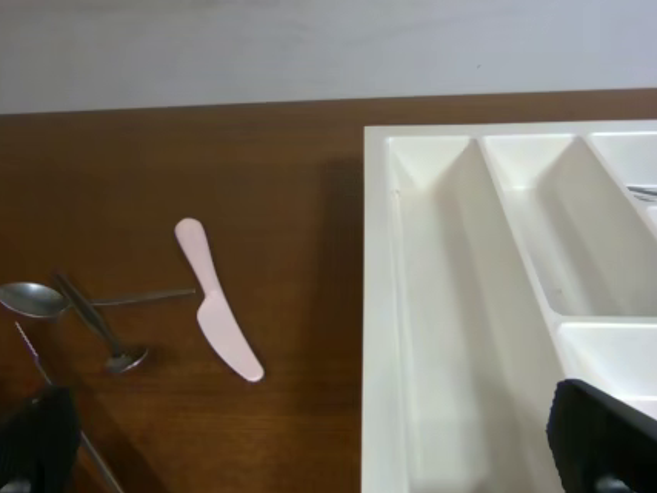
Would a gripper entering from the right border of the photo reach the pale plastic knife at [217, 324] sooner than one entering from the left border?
No
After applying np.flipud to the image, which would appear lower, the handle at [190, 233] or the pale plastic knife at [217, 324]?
The handle
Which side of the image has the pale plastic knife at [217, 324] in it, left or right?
Left
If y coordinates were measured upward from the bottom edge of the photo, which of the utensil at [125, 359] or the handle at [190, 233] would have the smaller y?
The utensil
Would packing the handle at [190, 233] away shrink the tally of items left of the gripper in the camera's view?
Yes
